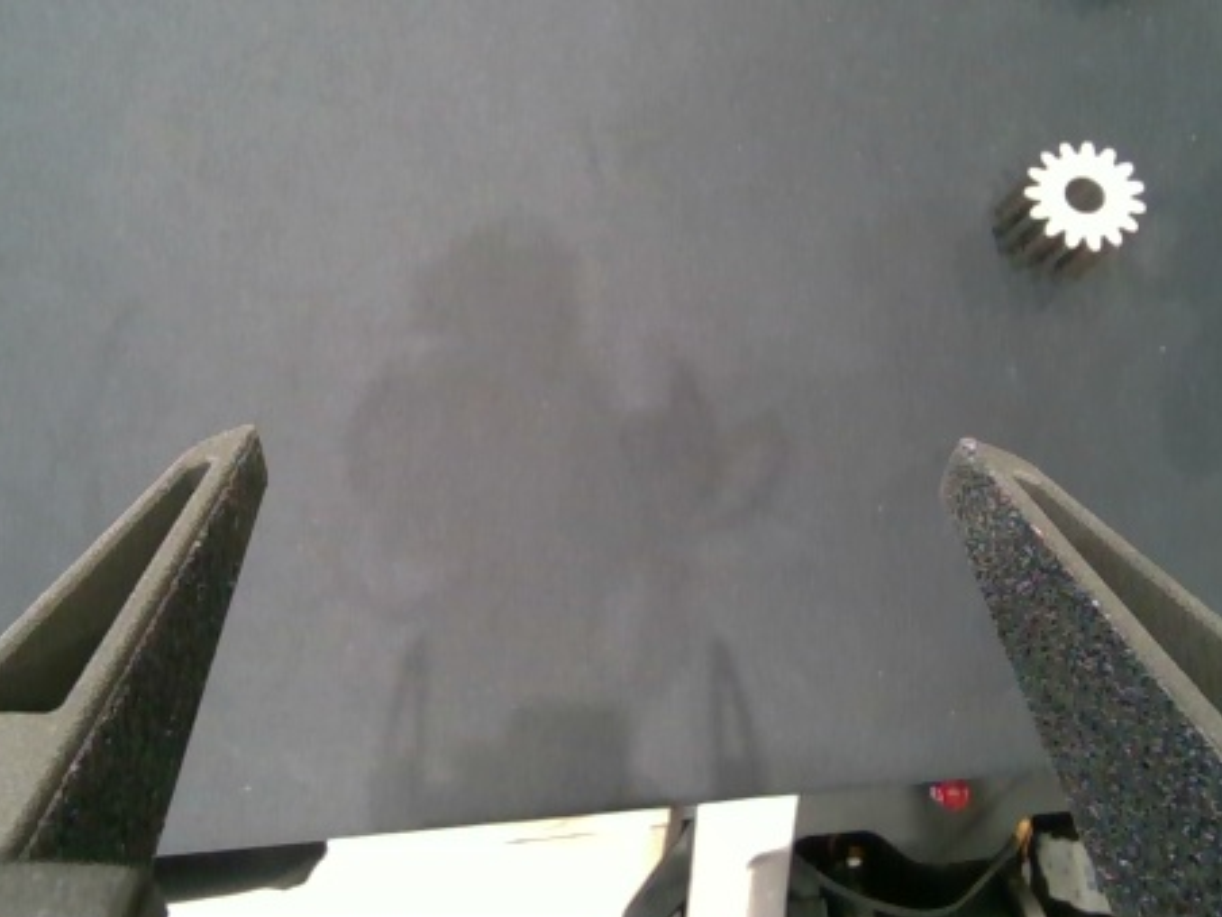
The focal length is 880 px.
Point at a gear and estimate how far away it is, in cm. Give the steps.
Location: (1063, 217)
Edges: (1028, 175), (1113, 247)
Size in the image = √((1113 − 1028)² + (247 − 175)²) = 111 px
True size ≈ 4.0 cm
Depth = focal length × true size / size in the image = 880 × 4.0 / 111 = 31.7 cm
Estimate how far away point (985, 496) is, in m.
0.116
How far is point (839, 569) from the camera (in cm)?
31.8
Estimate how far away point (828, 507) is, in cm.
32.2
